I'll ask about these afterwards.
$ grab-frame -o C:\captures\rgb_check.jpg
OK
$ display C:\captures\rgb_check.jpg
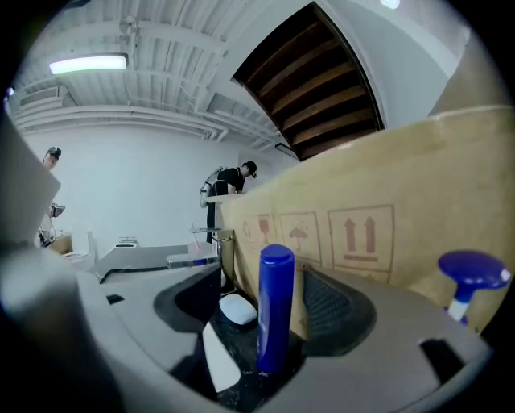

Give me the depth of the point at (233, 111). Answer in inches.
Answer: 75.4 in
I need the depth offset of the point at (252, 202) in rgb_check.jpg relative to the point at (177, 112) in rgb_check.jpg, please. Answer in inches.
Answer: -62.8 in
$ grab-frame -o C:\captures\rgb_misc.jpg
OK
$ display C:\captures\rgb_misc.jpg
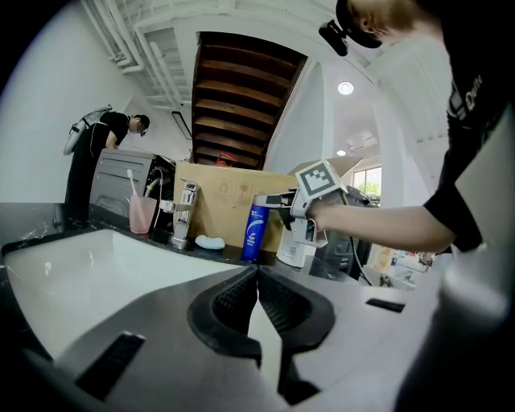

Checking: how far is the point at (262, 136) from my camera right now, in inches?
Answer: 72.3 in
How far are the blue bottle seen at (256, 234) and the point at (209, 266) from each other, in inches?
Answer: 5.9 in
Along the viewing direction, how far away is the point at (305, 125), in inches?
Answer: 39.8 in
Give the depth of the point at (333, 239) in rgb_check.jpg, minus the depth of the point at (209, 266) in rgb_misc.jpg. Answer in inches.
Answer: -6.3 in
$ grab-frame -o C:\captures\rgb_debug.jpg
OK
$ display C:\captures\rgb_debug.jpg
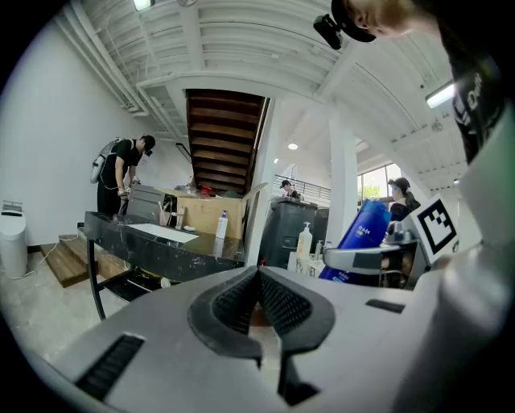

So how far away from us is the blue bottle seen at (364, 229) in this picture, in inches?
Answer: 5.6 in
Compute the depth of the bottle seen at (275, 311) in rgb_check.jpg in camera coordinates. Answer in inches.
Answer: 3.4 in
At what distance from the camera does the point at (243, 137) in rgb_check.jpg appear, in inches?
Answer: 106.7 in
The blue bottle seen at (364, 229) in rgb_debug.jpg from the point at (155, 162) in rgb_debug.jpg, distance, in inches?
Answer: 161.4 in
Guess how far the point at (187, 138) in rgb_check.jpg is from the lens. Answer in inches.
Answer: 82.8 in
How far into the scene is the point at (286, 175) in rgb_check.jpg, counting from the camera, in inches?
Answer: 5.0 in
